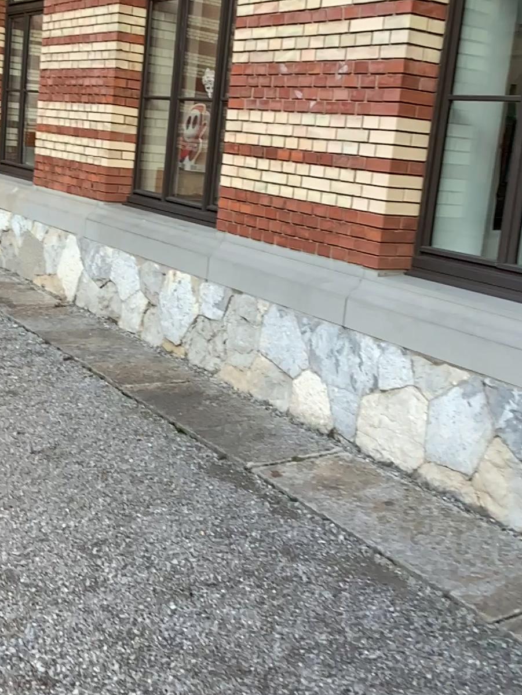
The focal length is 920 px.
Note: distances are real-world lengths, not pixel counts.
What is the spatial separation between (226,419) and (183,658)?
87.9 inches

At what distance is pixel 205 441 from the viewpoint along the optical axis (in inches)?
184

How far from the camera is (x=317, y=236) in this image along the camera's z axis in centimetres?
493

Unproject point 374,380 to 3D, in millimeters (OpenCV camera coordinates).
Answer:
(560, 160, 4613)

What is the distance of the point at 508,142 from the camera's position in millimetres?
4343

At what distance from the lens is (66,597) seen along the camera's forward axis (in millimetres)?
3065

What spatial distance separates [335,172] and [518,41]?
3.66 feet

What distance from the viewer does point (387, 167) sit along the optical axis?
4.67m

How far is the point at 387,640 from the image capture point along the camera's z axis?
3.03 m

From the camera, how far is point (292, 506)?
398 centimetres

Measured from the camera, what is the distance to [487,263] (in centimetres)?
452

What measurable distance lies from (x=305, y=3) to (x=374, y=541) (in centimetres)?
283

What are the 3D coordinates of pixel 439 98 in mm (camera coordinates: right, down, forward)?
(901, -1255, 4587)

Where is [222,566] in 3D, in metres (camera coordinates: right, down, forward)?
(-0.14, 0.79, 3.40)

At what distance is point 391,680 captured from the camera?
2822 mm
